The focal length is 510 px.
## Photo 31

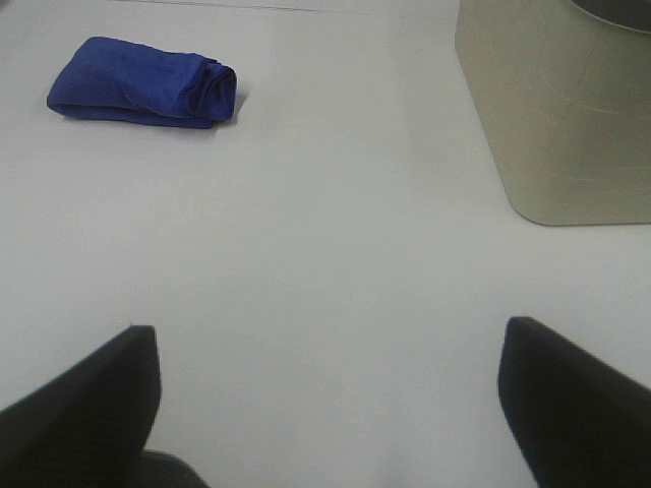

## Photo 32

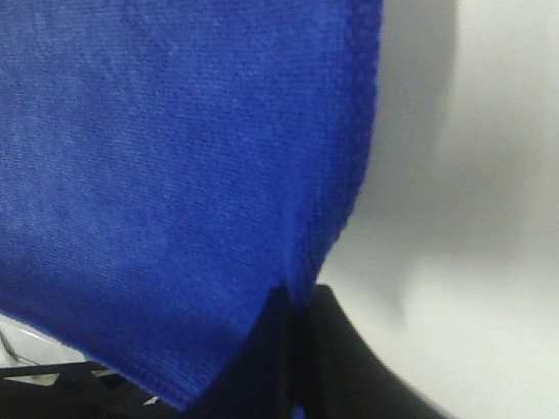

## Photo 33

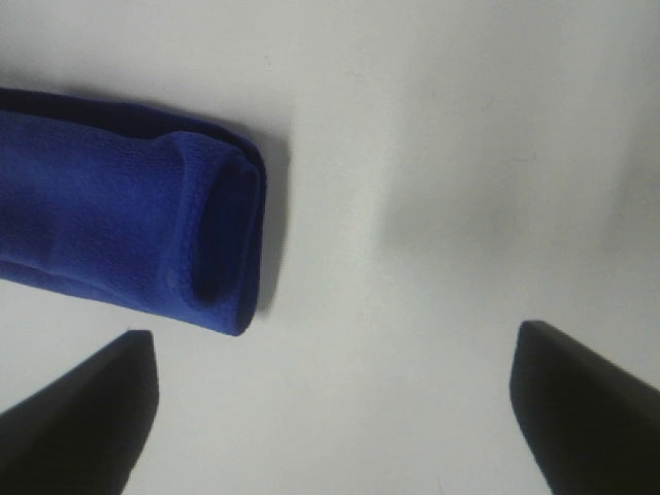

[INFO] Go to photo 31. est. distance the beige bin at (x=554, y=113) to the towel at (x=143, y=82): 370mm
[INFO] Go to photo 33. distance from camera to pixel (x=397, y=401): 209mm
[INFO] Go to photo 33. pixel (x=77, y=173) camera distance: 198mm
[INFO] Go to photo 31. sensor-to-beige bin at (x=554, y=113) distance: 348mm
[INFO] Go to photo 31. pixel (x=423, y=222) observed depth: 446mm
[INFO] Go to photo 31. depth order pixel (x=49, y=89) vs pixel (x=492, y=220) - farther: Pixel (x=49, y=89)
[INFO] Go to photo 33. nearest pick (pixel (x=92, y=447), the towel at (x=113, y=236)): Pixel (x=92, y=447)
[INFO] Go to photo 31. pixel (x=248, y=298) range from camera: 403mm
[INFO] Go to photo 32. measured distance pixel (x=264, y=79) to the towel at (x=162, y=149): 45mm
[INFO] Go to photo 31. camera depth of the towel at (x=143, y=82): 499mm
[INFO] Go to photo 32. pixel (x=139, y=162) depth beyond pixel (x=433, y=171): 42mm
